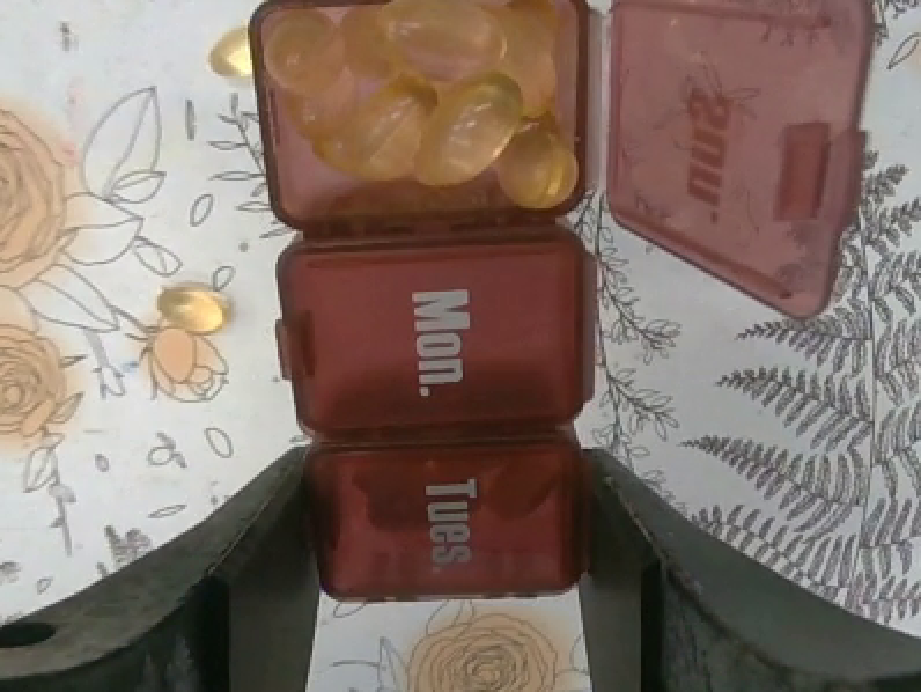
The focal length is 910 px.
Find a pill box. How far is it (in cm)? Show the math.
Pixel: (415, 519)
Edges: (313, 525), (581, 514)
Apparent size = √((581 − 313)² + (525 − 514)²) = 268 px
True size ≈ 3.8 cm
Depth = focal length × true size / apparent size = 910 × 3.8 / 268 = 12.9 cm
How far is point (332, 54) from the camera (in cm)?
10.3
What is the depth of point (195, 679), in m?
0.077
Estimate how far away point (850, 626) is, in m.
0.077
